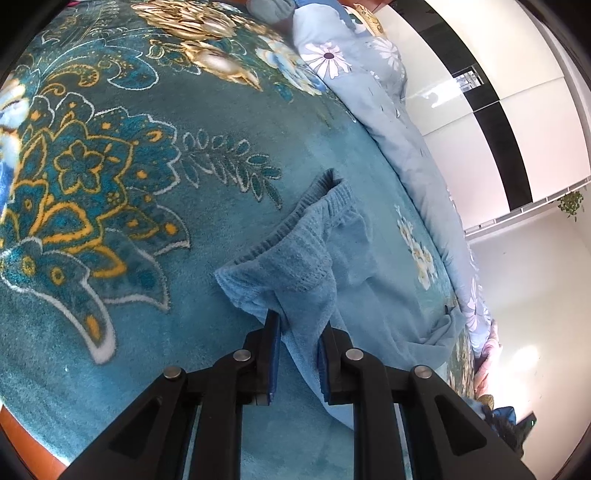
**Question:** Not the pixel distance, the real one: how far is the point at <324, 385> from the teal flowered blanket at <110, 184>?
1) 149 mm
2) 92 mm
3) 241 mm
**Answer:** 1

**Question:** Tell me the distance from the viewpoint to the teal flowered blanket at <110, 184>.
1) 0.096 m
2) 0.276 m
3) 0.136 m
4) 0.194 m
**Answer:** 1

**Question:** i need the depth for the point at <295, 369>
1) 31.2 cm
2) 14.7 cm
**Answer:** 2

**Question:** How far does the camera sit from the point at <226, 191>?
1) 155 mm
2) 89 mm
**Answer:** 1

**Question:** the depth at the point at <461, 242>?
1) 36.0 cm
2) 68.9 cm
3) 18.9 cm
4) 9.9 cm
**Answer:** 2

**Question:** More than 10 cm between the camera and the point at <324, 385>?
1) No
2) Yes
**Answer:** 1

